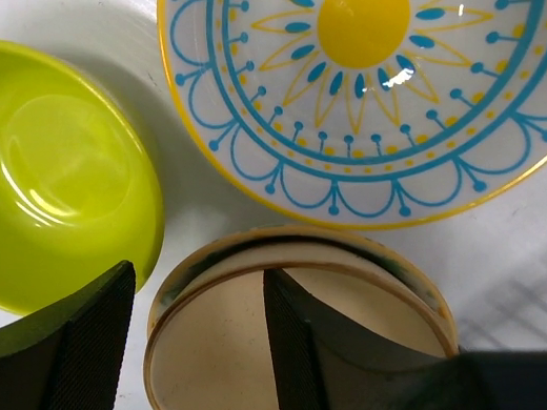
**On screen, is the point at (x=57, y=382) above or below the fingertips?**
Below

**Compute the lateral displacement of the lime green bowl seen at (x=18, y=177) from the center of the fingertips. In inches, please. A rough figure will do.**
3 in left

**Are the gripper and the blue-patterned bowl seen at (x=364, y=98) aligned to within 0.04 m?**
No

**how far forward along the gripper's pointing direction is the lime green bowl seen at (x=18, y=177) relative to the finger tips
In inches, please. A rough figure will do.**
2 in

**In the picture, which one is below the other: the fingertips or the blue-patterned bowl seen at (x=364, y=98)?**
The fingertips

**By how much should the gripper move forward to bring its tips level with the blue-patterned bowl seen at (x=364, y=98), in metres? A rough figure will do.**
0.05 m

